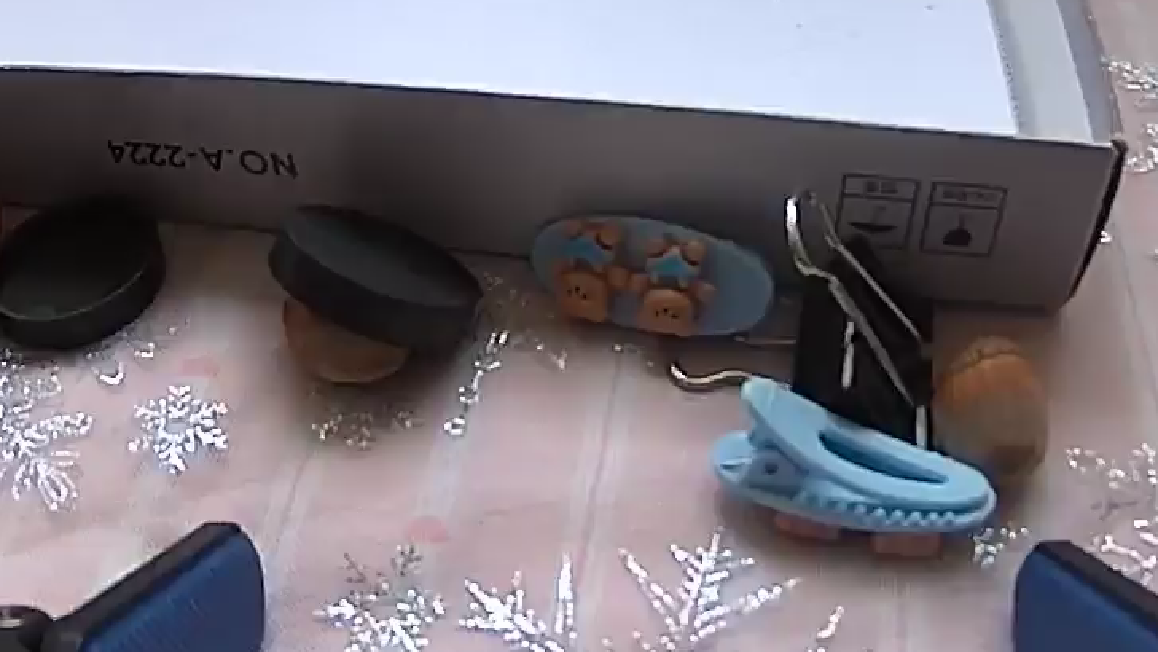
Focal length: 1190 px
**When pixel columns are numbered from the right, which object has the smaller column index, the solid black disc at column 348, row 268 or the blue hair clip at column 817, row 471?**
the blue hair clip

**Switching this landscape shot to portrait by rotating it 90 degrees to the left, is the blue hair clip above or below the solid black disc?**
above

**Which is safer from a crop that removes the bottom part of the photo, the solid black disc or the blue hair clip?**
the solid black disc

